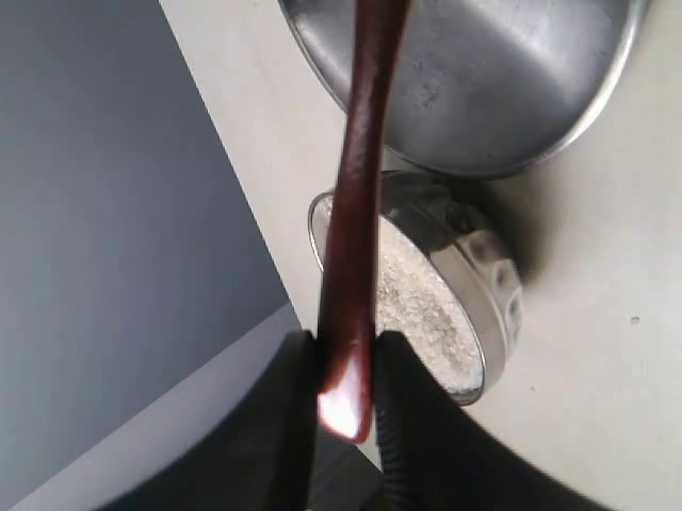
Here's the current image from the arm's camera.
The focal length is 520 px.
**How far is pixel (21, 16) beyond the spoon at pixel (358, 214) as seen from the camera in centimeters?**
55.9cm

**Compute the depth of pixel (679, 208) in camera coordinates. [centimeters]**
19.6cm

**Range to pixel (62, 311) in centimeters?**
84.6cm

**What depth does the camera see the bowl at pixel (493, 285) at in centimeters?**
23.8cm

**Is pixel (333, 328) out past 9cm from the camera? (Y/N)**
Y

